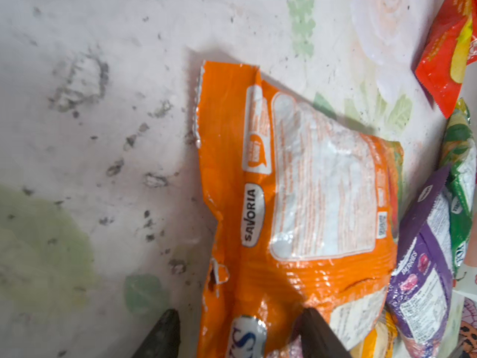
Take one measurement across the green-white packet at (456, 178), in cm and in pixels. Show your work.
Physical size ~ 19.3 cm
Edges: (454, 275), (459, 99)
Size in pixels = sqrt((459 - 454)**2 + (275 - 99)**2) = 176 px
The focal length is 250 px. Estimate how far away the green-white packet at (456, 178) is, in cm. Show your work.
Distance = focal length * physical size / size in pixels = 250 * 19.3 / 176 = 27.4 cm
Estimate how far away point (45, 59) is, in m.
0.064
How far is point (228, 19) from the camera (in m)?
0.095
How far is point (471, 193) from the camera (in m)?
0.248
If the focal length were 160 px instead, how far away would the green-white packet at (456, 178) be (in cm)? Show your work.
Distance = focal length * physical size / size in pixels = 160 * 19.3 / 176 = 17.5 cm
